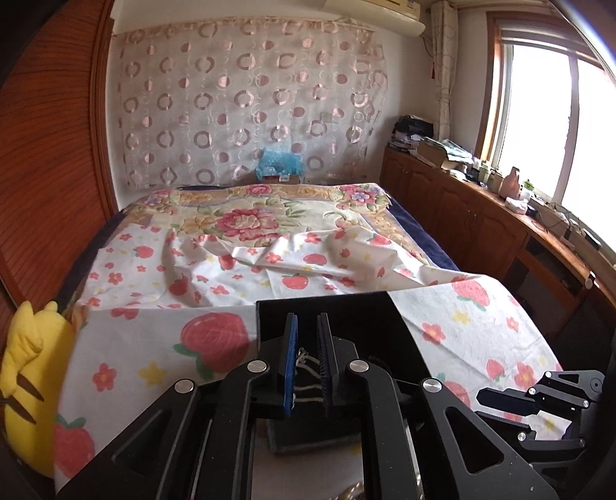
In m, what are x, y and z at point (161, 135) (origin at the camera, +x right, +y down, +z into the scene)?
(-1.167, -1.005, 1.431)

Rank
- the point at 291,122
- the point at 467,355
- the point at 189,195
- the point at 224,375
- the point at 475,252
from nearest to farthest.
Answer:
1. the point at 224,375
2. the point at 467,355
3. the point at 189,195
4. the point at 475,252
5. the point at 291,122

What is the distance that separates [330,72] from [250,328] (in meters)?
2.018

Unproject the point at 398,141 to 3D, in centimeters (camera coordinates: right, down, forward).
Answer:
(82.7, -109.1, 184.3)

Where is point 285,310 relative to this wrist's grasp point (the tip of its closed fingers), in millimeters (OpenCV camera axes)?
(-19, 9, 77)

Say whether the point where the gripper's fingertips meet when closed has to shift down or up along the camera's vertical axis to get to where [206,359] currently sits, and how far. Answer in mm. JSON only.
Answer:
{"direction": "down", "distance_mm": 62}

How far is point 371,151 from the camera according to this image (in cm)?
195.6

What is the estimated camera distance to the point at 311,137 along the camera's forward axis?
1.798m

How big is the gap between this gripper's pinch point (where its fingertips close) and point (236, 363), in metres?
0.123

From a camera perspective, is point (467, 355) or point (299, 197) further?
point (299, 197)

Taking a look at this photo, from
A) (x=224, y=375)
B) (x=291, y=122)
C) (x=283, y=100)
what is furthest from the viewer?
(x=291, y=122)

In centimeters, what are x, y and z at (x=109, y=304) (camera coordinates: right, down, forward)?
(-49.1, 10.7, 42.9)

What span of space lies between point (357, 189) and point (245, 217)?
2.225 ft

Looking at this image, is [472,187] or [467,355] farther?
[472,187]

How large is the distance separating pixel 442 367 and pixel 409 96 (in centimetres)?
235.1

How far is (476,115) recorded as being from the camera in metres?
1.262

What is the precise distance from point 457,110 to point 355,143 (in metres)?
1.014

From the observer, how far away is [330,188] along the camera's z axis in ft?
4.348

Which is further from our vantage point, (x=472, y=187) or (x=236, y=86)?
(x=236, y=86)

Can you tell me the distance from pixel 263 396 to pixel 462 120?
225.7 cm

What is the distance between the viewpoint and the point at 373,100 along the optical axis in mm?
1647

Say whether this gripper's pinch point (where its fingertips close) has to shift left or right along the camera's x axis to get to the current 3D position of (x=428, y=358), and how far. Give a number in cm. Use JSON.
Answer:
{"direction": "right", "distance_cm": 13.6}

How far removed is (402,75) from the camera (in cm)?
152.7

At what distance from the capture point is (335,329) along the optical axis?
0.236m

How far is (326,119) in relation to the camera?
1.708m

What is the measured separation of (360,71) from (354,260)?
1.753 meters

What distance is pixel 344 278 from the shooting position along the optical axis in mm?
732
